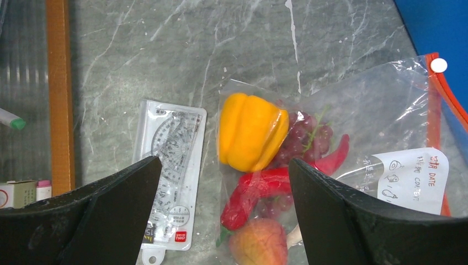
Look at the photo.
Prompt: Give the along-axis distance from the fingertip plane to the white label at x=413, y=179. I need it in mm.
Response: 25mm.

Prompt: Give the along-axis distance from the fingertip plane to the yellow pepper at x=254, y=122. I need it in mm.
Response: 76mm.

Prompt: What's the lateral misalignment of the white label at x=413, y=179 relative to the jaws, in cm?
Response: Right 17.1cm.

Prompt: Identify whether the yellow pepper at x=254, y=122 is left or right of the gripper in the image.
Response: Right.

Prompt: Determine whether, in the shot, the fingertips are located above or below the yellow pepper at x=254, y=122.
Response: Below.

